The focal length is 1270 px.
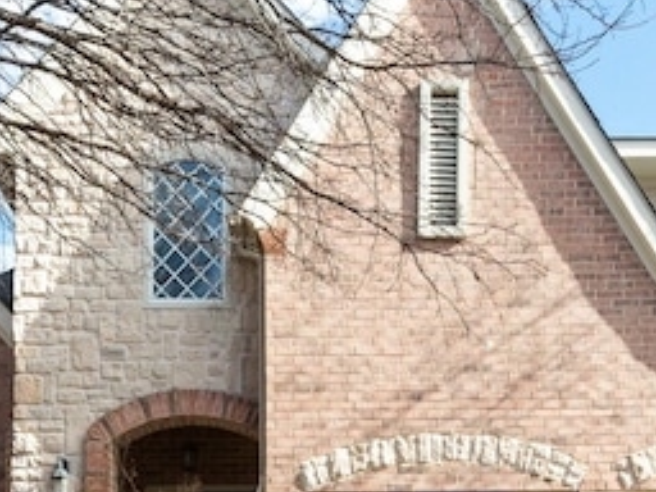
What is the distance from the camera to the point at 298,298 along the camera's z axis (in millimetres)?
11491

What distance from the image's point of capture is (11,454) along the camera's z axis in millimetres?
12221

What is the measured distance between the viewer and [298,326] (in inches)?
450

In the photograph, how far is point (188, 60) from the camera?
7.18m

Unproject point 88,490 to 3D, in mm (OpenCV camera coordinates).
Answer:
(-2283, 2327, 11985)

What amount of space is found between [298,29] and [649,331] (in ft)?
21.1

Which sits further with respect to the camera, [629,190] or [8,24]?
[629,190]

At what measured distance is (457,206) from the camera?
38.1ft

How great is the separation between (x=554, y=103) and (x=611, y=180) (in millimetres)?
876

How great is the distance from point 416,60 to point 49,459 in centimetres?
682

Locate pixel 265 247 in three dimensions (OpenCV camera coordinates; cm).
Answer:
(-57, 2, 1158)

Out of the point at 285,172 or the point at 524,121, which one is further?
the point at 524,121

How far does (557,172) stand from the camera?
11.8 meters

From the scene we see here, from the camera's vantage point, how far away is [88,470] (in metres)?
12.0

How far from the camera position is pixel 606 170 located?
38.5 ft

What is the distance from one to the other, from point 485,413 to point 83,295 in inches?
161

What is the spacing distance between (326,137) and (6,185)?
4087 millimetres

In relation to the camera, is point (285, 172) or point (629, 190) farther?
point (629, 190)

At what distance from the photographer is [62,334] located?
12.4m

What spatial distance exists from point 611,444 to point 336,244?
3.06m

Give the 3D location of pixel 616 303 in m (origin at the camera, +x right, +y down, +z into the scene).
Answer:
(2.62, 0.53, 11.57)
